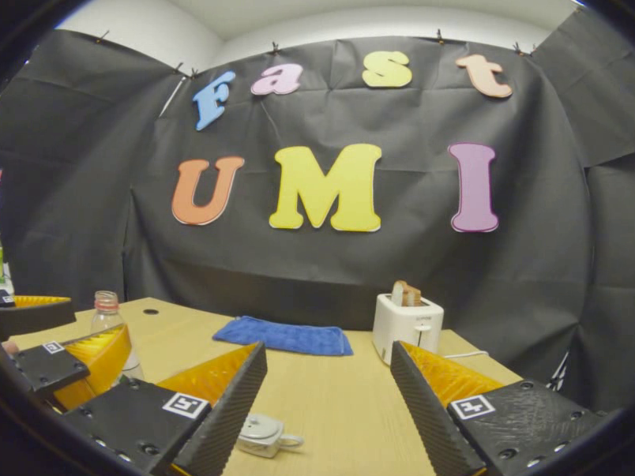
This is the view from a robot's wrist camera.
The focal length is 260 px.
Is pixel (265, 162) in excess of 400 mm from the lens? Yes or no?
Yes.
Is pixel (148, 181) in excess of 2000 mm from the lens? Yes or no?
No.
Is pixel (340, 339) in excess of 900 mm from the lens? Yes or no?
No.
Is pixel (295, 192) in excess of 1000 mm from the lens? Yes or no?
No.
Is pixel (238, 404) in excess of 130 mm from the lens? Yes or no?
No.
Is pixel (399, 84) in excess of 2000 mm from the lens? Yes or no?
No.
